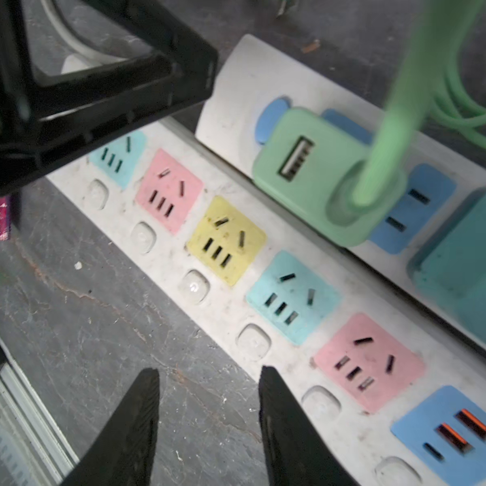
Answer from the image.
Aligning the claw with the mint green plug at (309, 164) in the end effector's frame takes 3 centimeters right and 7 centimeters up.
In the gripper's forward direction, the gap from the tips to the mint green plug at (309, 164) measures 2 centimeters.
